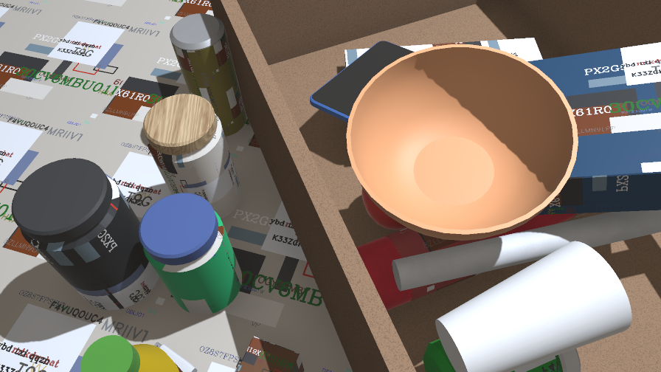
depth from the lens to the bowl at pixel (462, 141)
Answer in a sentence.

The scene depth at the bowl at pixel (462, 141) is 43.5 centimetres.

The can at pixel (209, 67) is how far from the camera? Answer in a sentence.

From the viewpoint of this photo, the can at pixel (209, 67) is 52.9 centimetres away.

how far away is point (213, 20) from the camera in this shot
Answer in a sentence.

The scene depth at point (213, 20) is 52.7 centimetres.

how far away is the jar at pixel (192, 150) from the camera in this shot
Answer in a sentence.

The distance between the lens and the jar at pixel (192, 150) is 46.0 centimetres.

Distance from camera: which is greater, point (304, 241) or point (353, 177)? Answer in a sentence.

Comparing how far point (304, 241) and point (353, 177) are from the camera, the farther is point (353, 177).

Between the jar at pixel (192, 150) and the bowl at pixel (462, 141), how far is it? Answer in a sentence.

Between the bowl at pixel (462, 141) and the jar at pixel (192, 150), the distance is 22.4 centimetres.

